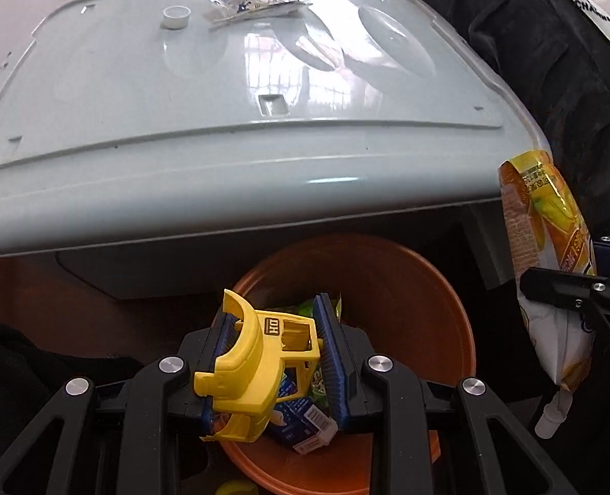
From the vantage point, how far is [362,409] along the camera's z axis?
6.8cm

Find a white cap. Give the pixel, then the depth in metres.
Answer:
[177, 18], 0.254 metres

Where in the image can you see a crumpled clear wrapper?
(255, 1)

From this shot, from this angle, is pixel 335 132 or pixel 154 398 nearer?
pixel 154 398

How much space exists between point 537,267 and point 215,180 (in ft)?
0.613

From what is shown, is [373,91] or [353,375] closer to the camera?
[353,375]

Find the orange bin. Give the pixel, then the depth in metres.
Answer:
(402, 276), 0.302 metres

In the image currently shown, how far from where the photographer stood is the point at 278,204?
18.5 centimetres

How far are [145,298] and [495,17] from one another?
73.2 cm

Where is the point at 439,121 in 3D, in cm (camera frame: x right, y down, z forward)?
(12.4, -11.1, 25.0)

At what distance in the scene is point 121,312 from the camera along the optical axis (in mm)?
488

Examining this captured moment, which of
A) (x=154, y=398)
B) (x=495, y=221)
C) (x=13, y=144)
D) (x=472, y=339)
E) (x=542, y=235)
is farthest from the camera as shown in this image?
(x=495, y=221)

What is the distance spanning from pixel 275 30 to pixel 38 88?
260 millimetres

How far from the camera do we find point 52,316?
1.487 ft

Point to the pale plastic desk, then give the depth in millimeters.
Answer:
(122, 102), 201 millimeters

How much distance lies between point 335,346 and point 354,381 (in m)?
0.015

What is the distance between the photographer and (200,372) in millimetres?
74

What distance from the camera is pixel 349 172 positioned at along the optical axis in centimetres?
19.9

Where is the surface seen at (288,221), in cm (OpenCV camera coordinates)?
(-1.0, -1.6, 19.3)

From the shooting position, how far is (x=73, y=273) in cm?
28.4

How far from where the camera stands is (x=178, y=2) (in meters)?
0.291
